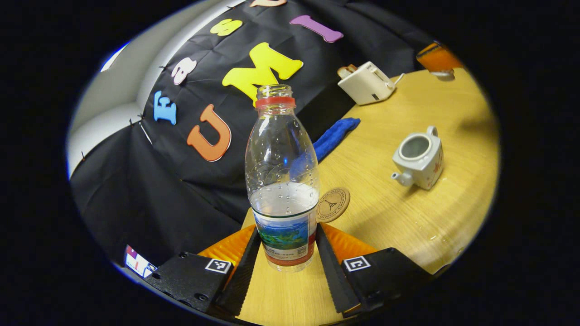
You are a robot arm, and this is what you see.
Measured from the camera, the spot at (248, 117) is 59.3 cm away.
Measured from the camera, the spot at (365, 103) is 45.4 cm away.
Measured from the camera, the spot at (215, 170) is 70.6 cm away.
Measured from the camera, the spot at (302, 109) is 55.8 cm away.
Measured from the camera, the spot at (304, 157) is 9.6 cm away.
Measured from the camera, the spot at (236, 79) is 52.7 cm away.
